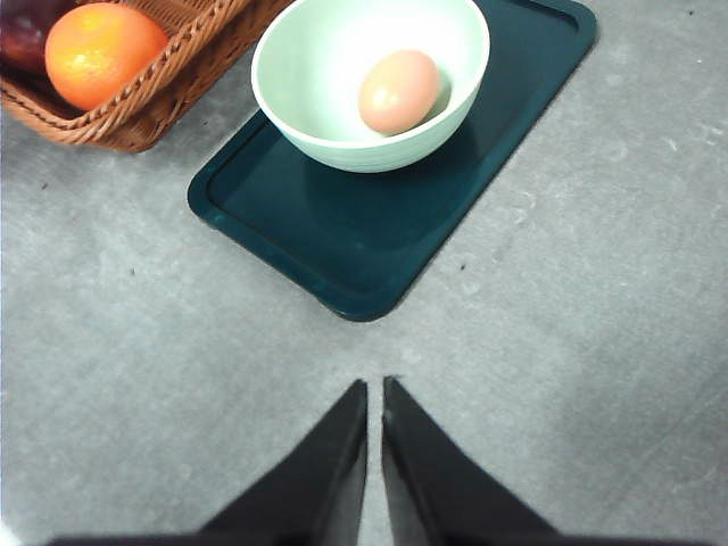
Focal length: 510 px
point (225, 527) z-depth: 2.7 inches.
less depth (point (67, 314) vs point (340, 380)): Point (340, 380).
direct distance point (304, 499)–point (215, 129): 13.3 inches.
